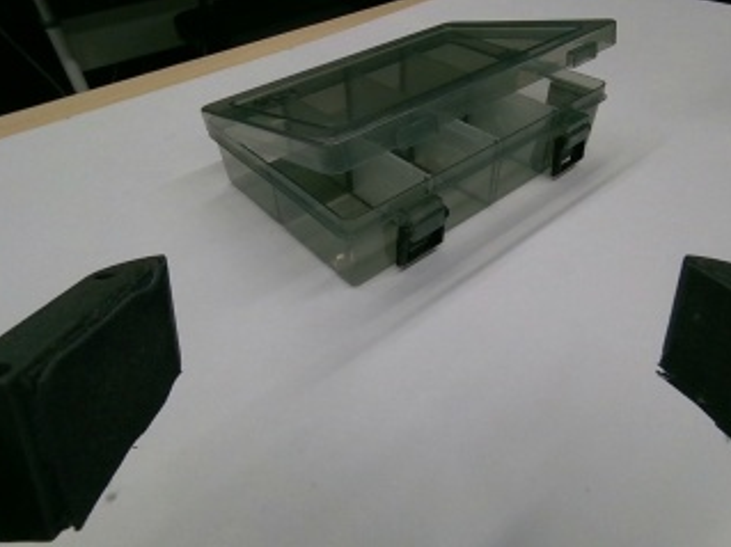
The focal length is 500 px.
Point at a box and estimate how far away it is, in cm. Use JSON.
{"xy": [374, 145], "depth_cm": 21.6}
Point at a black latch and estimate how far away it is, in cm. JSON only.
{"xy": [422, 225], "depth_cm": 22.7}
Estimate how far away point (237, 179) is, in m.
0.292
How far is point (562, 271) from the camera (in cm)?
23.9
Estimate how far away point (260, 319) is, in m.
0.224
